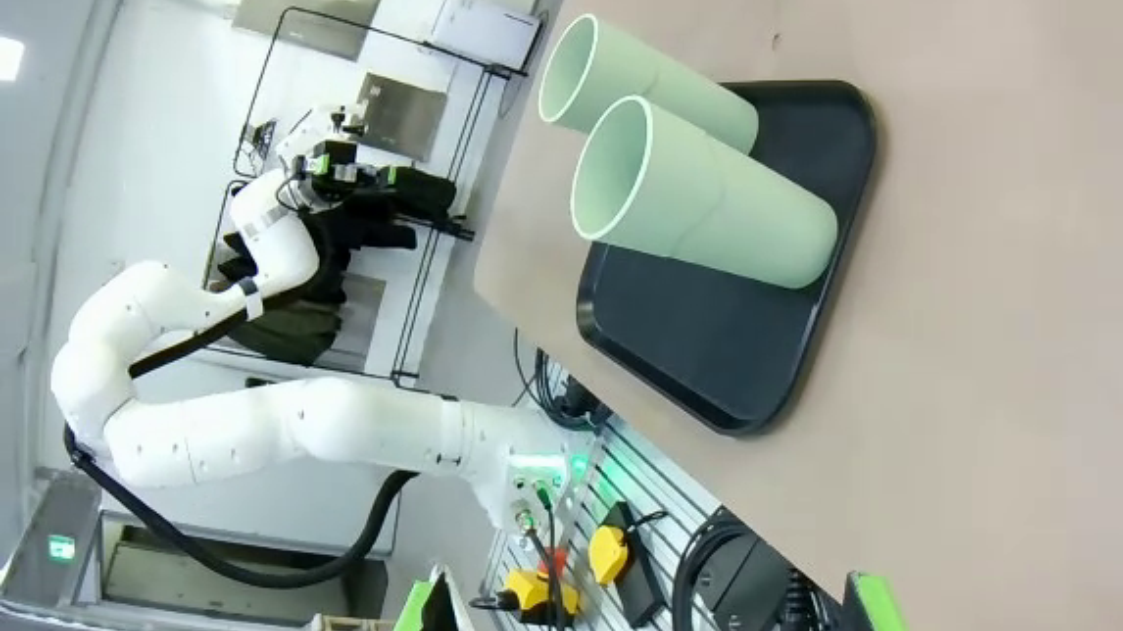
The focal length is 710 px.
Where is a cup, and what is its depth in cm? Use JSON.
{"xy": [663, 191], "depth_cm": 35.4}
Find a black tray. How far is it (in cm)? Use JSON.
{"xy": [720, 341], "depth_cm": 51.9}
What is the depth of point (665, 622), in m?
0.685
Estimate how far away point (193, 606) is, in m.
3.349
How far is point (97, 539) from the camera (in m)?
3.109
